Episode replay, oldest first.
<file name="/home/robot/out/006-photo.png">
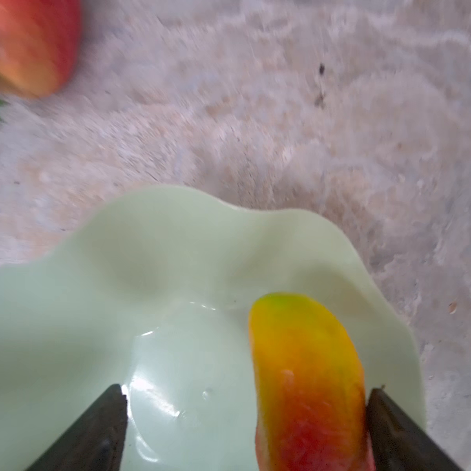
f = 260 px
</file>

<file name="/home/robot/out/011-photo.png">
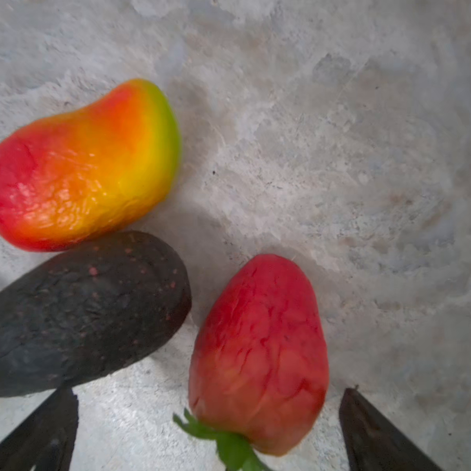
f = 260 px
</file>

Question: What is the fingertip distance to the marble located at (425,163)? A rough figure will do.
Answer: The gap is 0.15 meters.

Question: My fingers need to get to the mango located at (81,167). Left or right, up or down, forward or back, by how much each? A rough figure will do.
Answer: Estimate: 0.05 meters left, 0.07 meters up and 0.04 meters forward.

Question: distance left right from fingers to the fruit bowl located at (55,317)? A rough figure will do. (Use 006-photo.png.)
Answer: Just about 0.09 meters left.

